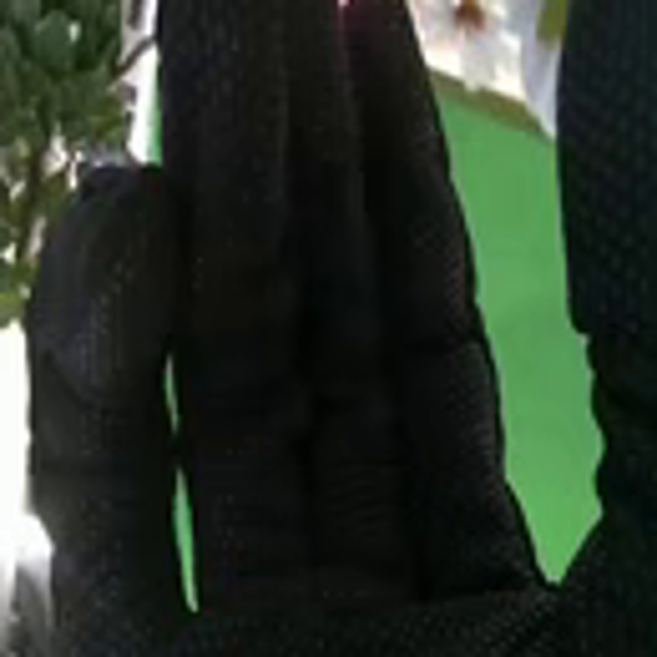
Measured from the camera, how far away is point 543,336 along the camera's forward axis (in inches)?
46.81

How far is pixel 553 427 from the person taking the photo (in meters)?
1.20

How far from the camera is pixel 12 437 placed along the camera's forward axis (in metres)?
3.48

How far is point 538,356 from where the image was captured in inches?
46.96

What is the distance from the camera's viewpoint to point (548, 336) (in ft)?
3.89

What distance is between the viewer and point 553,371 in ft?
3.90

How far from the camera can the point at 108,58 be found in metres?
2.78

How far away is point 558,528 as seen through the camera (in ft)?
3.95
